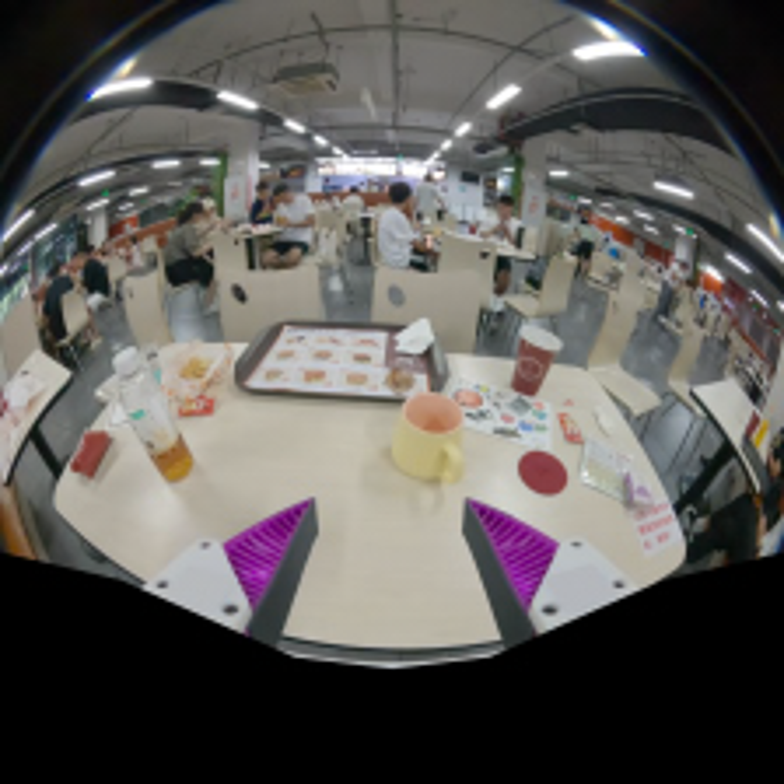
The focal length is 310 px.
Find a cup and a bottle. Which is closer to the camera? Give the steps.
Cup: at (428, 435), depth ≈ 37.0 cm
Bottle: at (141, 397), depth ≈ 27.9 cm
Depths: 27.9 < 37.0
Closer: bottle
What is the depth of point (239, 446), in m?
0.440
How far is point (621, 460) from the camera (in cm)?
44.4
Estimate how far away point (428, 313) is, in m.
0.925
